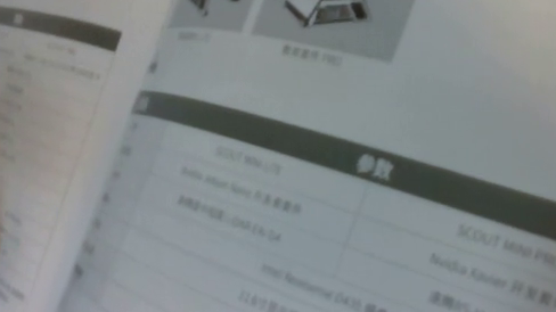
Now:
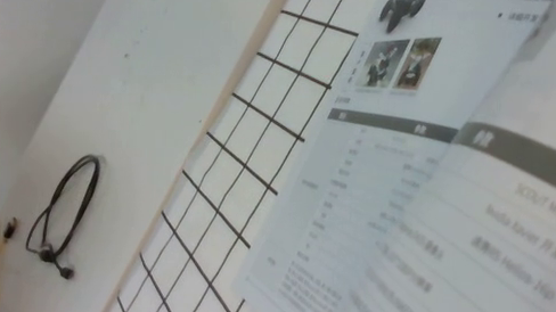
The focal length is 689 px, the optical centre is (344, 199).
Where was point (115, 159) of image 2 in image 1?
out of view
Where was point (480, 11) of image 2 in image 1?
out of view
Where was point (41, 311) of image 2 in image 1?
out of view
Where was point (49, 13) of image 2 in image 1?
out of view
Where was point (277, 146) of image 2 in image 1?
out of view
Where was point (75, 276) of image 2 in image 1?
out of view
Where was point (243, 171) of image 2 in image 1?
out of view
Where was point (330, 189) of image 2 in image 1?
out of view
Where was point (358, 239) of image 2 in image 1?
out of view
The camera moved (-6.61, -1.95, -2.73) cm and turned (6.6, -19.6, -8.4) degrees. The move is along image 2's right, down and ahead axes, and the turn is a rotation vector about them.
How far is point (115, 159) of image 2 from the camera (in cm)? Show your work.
Match in image 1: out of view, so can't triangulate
Depth by eye ≈ 75.6 cm
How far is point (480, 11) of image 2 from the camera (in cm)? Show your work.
Match in image 1: out of view, so can't triangulate
Depth by eye ≈ 35.7 cm
